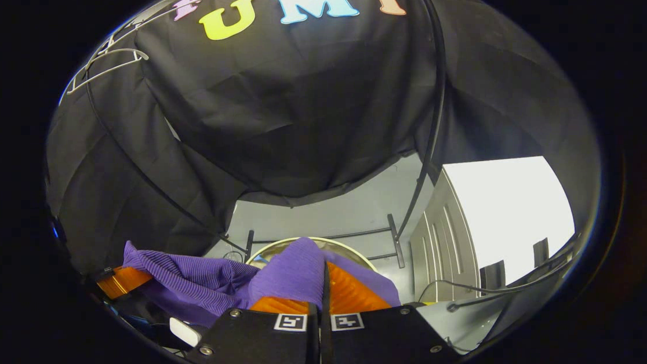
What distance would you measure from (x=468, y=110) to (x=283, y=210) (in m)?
1.31

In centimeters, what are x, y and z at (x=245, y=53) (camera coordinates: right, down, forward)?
(-33.0, -62.7, 55.4)

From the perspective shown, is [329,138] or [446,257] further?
[329,138]

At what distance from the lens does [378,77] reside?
68.6 cm

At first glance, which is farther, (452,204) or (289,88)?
(289,88)

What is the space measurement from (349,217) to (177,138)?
1.18 m

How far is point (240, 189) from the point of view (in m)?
1.11

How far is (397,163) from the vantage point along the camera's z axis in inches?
47.11

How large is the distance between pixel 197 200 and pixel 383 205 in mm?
1108

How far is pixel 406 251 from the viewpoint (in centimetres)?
82.7

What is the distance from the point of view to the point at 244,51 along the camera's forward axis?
55.0cm

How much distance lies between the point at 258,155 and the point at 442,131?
1091mm

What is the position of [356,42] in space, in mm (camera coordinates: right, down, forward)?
(141, -659, 553)

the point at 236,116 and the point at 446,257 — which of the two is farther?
the point at 236,116

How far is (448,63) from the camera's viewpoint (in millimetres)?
573

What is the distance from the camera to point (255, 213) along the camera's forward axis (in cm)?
125.1

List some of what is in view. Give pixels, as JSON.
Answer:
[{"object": "hamper", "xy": [271, 245]}, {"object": "bright white panel", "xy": [502, 211]}, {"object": "garment", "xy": [288, 272]}]

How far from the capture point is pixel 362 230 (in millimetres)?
973
